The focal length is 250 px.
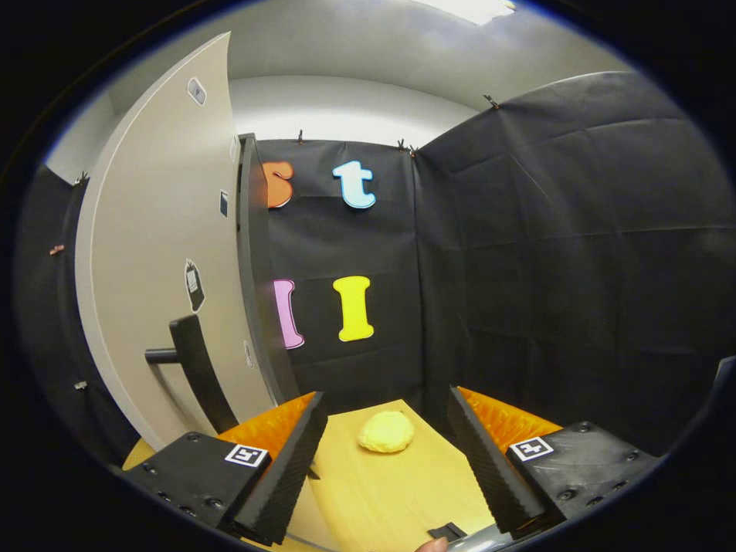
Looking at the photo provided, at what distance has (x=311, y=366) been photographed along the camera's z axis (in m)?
0.845

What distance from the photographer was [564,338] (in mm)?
458

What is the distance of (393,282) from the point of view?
3.211 feet

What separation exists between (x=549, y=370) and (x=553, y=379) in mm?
34

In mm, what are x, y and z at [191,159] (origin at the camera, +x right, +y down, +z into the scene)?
(-156, -116, 151)

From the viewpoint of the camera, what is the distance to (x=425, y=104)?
1.250 meters

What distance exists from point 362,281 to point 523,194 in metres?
0.654

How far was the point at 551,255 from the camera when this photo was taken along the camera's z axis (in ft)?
1.663

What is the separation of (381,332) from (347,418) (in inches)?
15.83

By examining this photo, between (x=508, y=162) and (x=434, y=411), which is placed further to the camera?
(x=434, y=411)

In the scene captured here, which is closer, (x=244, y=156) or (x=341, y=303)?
(x=244, y=156)

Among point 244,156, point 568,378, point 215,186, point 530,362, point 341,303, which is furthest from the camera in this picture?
point 341,303

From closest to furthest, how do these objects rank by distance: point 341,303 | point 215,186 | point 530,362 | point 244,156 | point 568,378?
point 215,186, point 244,156, point 568,378, point 530,362, point 341,303

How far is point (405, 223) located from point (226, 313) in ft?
2.894

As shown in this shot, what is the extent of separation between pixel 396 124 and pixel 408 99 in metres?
0.382

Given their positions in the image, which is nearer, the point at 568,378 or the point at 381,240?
the point at 568,378

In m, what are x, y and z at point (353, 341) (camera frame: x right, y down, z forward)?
(-0.058, 0.283, 0.909)

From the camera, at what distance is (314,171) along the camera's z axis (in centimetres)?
88.9

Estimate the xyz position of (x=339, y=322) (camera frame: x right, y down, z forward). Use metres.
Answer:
(-0.107, 0.194, 0.895)

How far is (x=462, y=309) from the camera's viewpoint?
80.6cm

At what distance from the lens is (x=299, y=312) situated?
845 mm

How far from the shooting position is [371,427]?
1.740ft

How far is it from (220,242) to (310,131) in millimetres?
990
